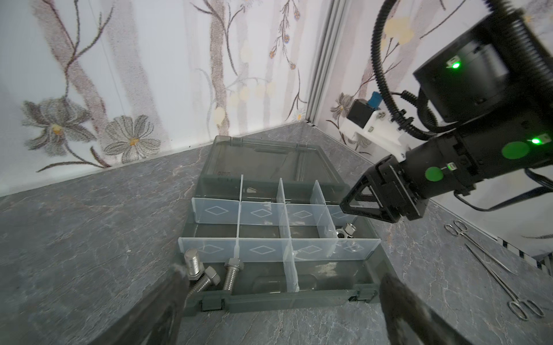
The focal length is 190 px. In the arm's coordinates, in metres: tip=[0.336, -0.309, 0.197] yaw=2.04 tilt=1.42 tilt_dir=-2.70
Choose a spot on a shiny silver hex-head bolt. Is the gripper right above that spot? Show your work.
Shiny silver hex-head bolt: at (194, 266)
Spot straight below the gripper: below the image
Error right in the image ≈ -0.079 m
Error up in the image ≈ 0.078 m
Image right, in the arm's axes = (cos(yaw), sin(yaw)) = (cos(2.04), sin(2.04)) = (-0.452, 0.892)
Image up, in the arm's axes = (-sin(yaw), cos(yaw)) = (-0.892, -0.452)
Move = error right · image right + error up · image up = -0.079 · (-0.452, 0.892) + 0.078 · (-0.892, -0.452) = (-0.034, -0.106) m
New position = tip + move = (0.336, -0.309) + (-0.034, -0.106) = (0.302, -0.415) m
Distance to move = √((-0.034)² + (-0.106)²) = 0.111 m
Lined up (within 0.02 m)? 0.111 ≥ 0.02, so no
